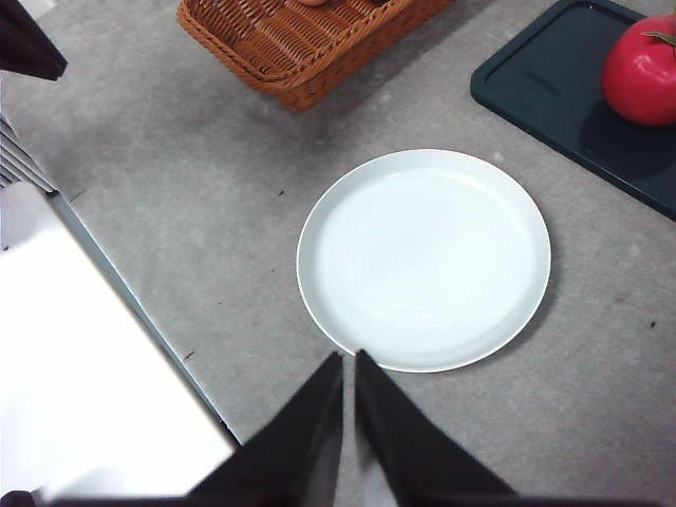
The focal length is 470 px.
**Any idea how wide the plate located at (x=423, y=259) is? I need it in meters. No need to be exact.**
0.18 m.

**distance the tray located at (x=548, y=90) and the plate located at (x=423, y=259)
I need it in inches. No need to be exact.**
8 in.

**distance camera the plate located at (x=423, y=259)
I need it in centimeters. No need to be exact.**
37 cm.

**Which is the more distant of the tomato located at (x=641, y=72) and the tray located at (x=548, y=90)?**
The tray.

